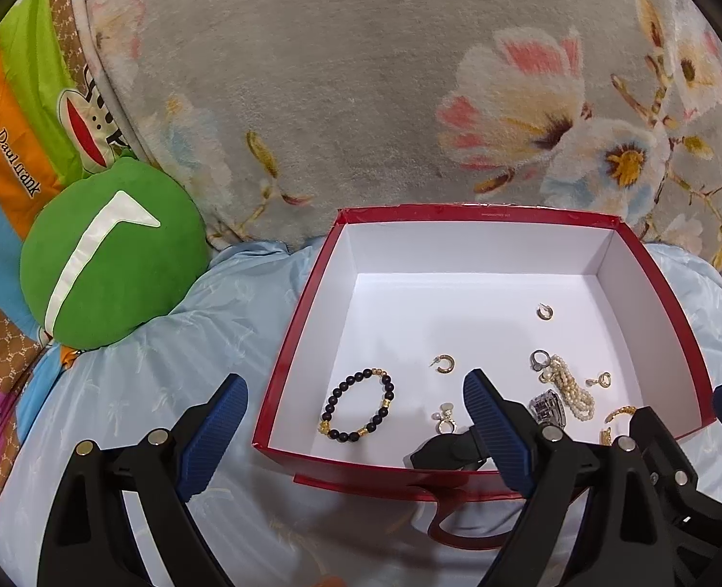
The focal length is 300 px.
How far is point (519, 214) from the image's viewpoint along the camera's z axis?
26.8 centimetres

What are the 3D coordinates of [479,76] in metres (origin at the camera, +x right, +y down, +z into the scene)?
(0.123, -0.221, 0.225)

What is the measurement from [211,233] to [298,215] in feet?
0.61

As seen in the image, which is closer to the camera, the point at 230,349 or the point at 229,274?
the point at 230,349

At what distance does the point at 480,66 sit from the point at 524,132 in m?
0.09

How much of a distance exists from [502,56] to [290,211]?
34.1 centimetres

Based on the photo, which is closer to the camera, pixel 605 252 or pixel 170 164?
pixel 605 252

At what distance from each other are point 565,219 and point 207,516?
43.9cm

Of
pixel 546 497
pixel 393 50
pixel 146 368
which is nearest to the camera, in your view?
pixel 546 497

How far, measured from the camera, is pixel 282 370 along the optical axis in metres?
0.18

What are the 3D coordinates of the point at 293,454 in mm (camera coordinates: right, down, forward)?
(-34, 82, 132)

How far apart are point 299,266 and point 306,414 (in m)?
0.21

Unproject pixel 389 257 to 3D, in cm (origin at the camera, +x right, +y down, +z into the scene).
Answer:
(3.3, -4.1, 33.6)

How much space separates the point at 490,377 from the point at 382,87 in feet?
1.00

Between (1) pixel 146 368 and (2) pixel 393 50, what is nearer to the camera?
(2) pixel 393 50

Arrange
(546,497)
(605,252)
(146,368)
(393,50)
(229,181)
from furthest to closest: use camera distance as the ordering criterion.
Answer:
(229,181)
(146,368)
(605,252)
(393,50)
(546,497)

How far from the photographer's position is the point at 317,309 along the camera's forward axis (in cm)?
24.1

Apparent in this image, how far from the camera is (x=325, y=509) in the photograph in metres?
0.18

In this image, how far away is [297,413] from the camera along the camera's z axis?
19.2cm

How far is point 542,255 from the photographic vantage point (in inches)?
11.57

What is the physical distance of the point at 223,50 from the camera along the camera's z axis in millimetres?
226

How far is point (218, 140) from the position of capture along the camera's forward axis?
32.4 cm

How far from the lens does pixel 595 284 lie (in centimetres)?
28.5
